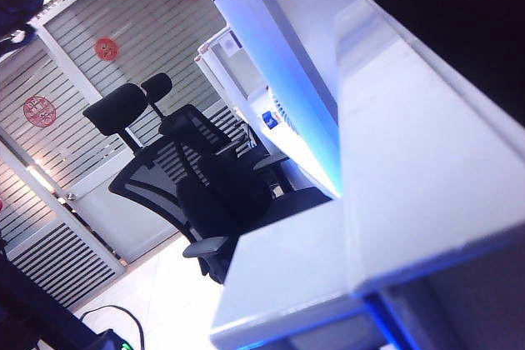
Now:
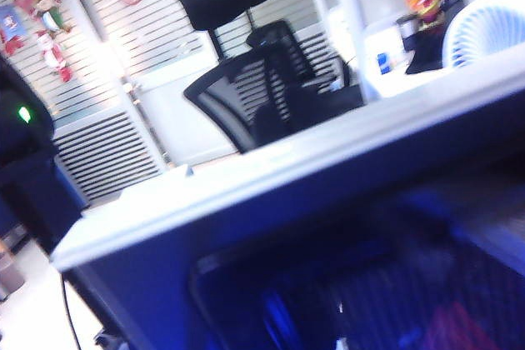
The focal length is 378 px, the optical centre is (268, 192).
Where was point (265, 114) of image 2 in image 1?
[186, 184]
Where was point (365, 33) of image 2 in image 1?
[248, 101]
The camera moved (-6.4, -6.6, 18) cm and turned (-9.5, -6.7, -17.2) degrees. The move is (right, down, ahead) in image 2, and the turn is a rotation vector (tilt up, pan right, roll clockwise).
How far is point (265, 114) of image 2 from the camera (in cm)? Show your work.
Same point in image 1: (186, 184)
Lens distortion: small
Corrected for the turn = (186, 184) rotated by (9.5, 6.7, 17.2) degrees = (245, 104)
Shift in x = 245 - 265 = -20 px
Pixels from centre = 245 - 268 = -23 px
Depth = (focal length × move right - pixels from centre × move ahead) / shift = (378 × (-6.4) - (-23) × 18) / (-20) = (-2419.2 - (-414)) / (-20) = -2005.2 / (-20) = 100.3 cm
